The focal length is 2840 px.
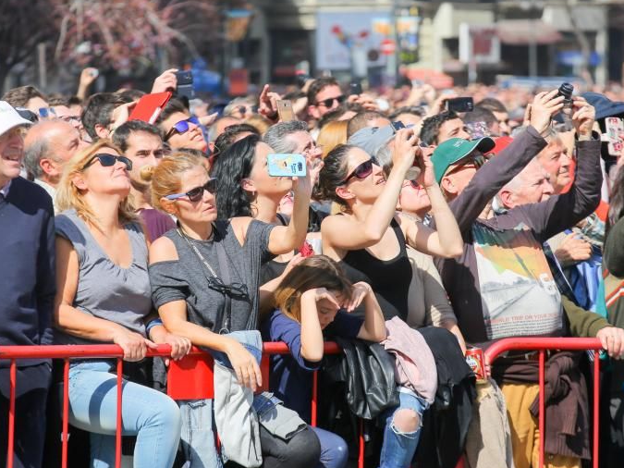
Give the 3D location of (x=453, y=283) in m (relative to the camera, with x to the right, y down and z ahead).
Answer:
(0.61, 0.21, 12.32)

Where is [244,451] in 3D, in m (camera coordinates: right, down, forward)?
(-0.26, 0.82, 10.75)

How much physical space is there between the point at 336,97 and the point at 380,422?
1063 centimetres

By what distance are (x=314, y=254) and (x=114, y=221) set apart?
82 cm

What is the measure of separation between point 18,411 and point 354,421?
5.04ft

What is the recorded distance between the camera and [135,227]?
38.7ft

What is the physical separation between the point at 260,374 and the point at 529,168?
3046mm

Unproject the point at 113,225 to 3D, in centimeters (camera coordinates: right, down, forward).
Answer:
(-80, -4, 1147)

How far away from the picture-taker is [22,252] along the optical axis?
34.7 ft

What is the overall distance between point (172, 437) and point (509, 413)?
208cm

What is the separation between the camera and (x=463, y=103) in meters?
15.5

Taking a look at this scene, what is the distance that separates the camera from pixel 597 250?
13.9m

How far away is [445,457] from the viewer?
11.6 m

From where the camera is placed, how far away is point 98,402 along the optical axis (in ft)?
35.0

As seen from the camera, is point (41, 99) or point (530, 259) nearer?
point (530, 259)

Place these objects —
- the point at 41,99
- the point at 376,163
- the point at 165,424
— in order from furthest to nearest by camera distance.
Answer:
the point at 41,99 → the point at 376,163 → the point at 165,424

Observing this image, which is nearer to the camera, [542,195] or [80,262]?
[80,262]

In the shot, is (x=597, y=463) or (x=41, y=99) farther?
(x=41, y=99)

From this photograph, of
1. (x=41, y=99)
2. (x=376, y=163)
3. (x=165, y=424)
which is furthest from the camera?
(x=41, y=99)

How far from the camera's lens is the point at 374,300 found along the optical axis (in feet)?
37.0

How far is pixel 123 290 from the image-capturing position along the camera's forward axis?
1117 centimetres

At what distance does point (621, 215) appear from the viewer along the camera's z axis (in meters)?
13.0

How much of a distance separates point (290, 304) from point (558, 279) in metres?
2.24
